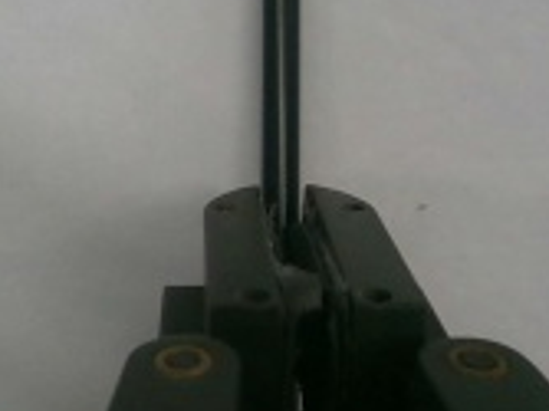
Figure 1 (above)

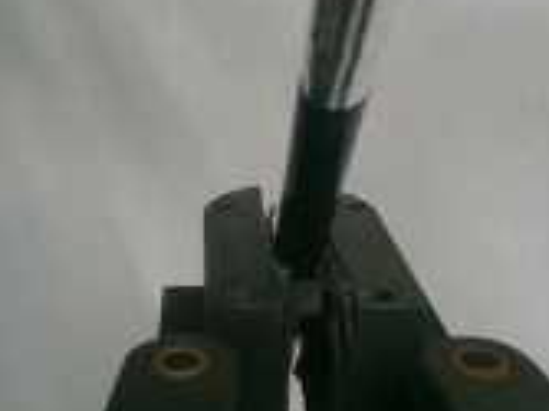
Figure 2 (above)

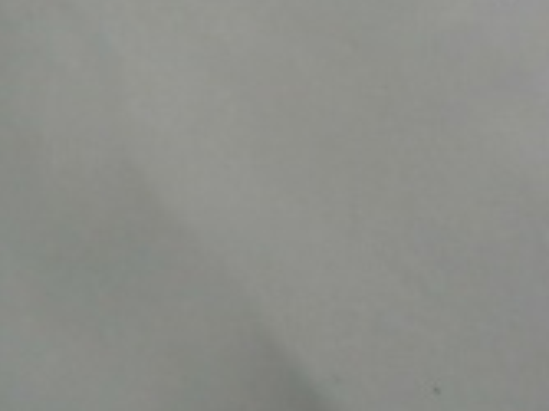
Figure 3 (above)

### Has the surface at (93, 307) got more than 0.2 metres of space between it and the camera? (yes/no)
No.

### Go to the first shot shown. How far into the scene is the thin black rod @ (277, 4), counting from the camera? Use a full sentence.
The depth of the thin black rod @ (277, 4) is 0.114 metres.

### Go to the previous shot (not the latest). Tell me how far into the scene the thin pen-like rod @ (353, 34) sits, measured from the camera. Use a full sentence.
The distance between the lens and the thin pen-like rod @ (353, 34) is 0.070 metres.

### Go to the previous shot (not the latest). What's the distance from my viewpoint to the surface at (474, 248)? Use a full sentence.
The distance between the camera and the surface at (474, 248) comes out to 0.200 metres.

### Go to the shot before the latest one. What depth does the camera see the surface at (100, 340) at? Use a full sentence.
The estimated depth of the surface at (100, 340) from the camera is 0.186 metres.

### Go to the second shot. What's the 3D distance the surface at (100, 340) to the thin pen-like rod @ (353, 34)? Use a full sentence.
The distance of the surface at (100, 340) from the thin pen-like rod @ (353, 34) is about 0.138 metres.

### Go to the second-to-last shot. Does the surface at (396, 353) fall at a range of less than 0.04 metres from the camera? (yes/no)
No.

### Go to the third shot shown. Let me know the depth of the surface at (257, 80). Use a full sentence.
The surface at (257, 80) appears at a camera distance of 0.208 metres.

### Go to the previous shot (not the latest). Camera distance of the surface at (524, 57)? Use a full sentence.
Looking through the camera, the surface at (524, 57) is about 0.231 metres away.

